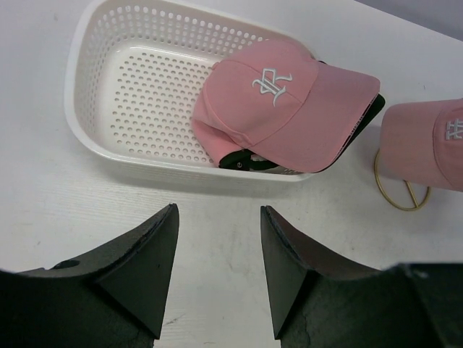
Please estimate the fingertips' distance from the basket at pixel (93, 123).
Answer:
31.3 centimetres
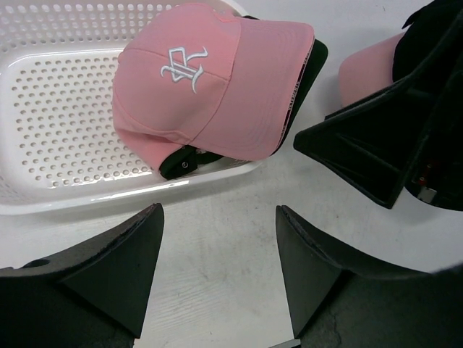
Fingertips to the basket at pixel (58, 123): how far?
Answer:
31.2 centimetres
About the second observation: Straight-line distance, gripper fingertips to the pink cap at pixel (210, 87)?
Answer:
18.0 centimetres
